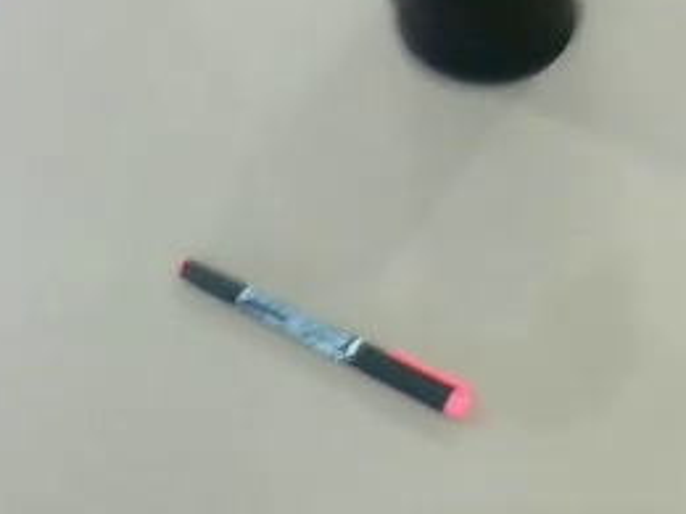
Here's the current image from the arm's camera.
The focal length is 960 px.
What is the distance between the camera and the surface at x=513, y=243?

About 37.8 cm.

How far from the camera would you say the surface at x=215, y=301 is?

About 39.8 cm.

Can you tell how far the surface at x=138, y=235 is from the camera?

About 41.7 cm.

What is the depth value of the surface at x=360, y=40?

About 42.7 cm.

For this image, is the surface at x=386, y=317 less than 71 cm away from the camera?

Yes.

